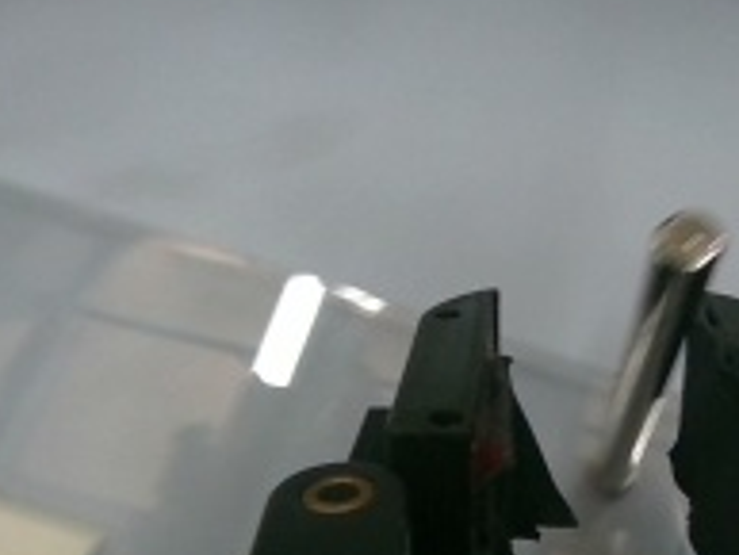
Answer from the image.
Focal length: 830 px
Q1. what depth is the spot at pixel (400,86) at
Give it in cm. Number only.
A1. 18.0

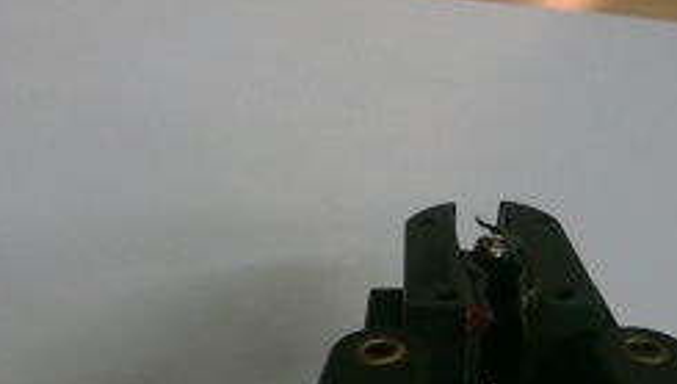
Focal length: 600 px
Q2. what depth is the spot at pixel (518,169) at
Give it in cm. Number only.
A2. 19.2

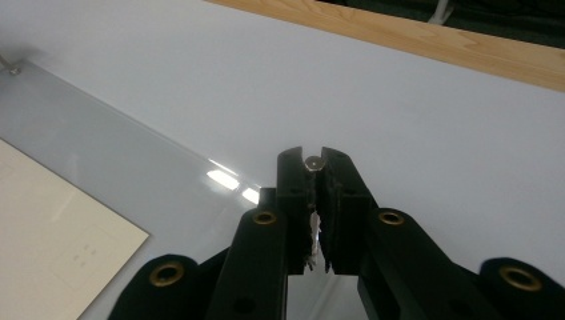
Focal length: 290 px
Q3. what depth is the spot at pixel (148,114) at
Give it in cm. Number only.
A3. 20.8

